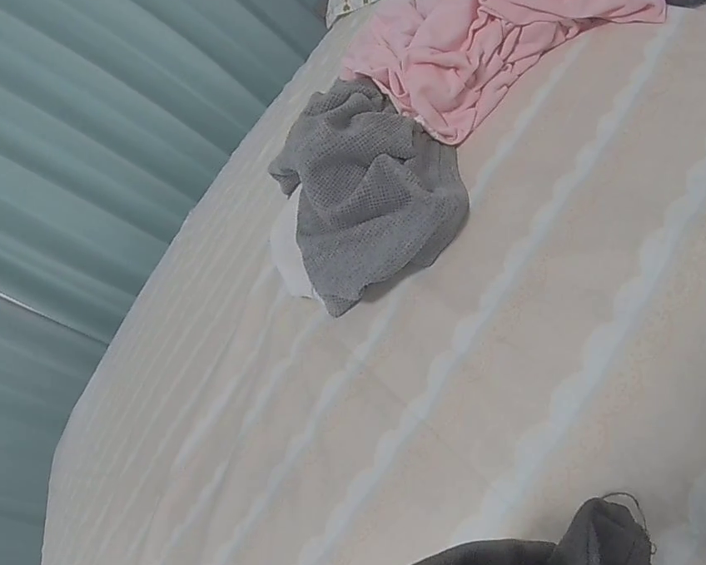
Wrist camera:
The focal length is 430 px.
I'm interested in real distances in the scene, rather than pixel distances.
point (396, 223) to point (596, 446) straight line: 20.1 cm.
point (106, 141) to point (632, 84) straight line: 140.2 cm.
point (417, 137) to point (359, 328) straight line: 16.4 cm.
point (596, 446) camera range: 16.2 cm.
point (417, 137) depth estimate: 35.6 cm.
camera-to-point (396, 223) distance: 31.2 cm.
